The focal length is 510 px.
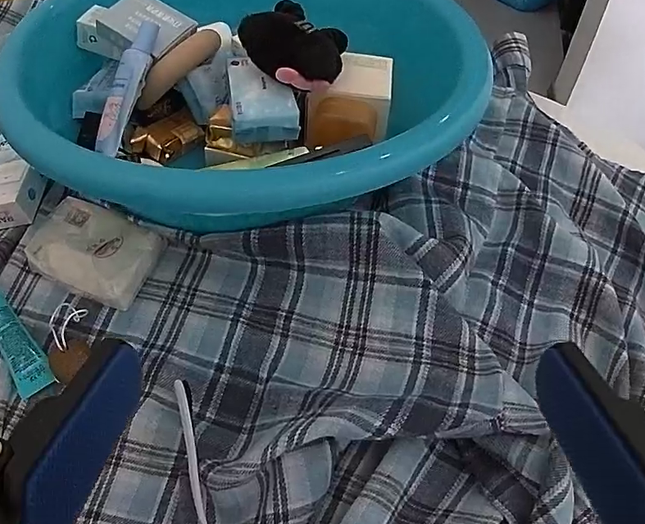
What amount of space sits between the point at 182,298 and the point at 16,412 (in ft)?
0.40

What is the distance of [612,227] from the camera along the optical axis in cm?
33.8

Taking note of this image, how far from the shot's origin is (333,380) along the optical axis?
263mm

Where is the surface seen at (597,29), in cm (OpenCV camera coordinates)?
(84.1, -68.5, 124.4)

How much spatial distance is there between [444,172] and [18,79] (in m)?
0.29

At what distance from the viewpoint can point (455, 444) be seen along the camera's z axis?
251mm

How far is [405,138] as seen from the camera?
9.65 inches

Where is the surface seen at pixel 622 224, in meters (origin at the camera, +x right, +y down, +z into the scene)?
(0.224, -0.023, 0.330)

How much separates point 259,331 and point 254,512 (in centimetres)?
10.4

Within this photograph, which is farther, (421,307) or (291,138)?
(291,138)

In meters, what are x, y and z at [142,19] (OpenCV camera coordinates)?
(-0.134, -0.174, 0.321)

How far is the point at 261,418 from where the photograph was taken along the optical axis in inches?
9.64

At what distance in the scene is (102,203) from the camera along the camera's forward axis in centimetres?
30.4

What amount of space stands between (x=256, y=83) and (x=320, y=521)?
0.27m

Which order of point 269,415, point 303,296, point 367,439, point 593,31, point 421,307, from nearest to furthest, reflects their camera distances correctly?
point 367,439 < point 269,415 < point 421,307 < point 303,296 < point 593,31

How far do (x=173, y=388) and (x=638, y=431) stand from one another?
0.23m

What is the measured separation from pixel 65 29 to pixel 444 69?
298 mm

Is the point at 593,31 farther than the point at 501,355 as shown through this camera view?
Yes

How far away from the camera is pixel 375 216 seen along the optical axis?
0.29m

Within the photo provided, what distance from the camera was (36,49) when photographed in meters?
0.30

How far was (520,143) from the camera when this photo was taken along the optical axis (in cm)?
38.6

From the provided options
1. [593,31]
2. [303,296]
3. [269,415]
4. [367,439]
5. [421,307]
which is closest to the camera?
[367,439]
